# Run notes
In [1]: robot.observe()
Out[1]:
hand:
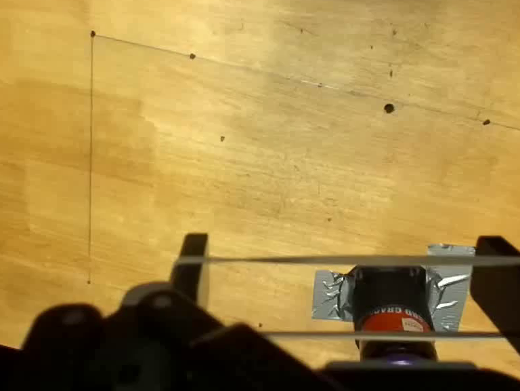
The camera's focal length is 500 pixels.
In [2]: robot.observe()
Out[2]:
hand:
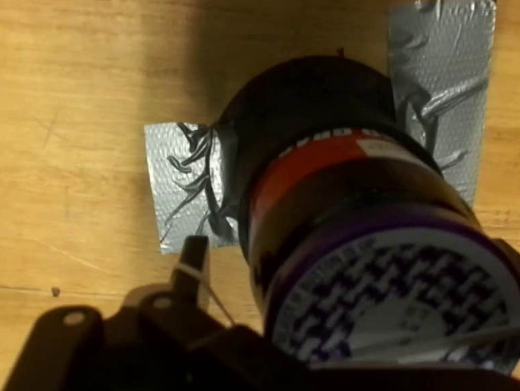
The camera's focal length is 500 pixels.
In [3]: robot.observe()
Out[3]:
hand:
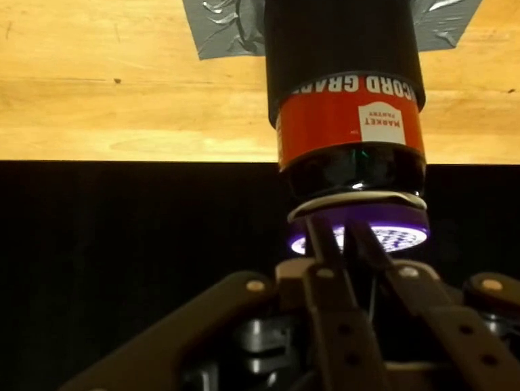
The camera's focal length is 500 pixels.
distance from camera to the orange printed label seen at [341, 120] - 21.6 cm
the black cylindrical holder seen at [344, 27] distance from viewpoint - 22.5 cm
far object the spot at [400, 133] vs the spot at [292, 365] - the spot at [400, 133]
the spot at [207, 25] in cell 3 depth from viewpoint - 28.8 cm
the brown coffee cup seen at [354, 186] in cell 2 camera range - 14.4 cm
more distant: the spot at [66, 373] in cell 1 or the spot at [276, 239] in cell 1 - the spot at [276, 239] in cell 1
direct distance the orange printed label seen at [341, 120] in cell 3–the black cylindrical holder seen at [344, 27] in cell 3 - 4.5 cm
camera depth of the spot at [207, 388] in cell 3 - 10.5 cm
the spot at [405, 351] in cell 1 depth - 44.7 cm
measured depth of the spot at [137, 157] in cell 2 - 24.3 cm
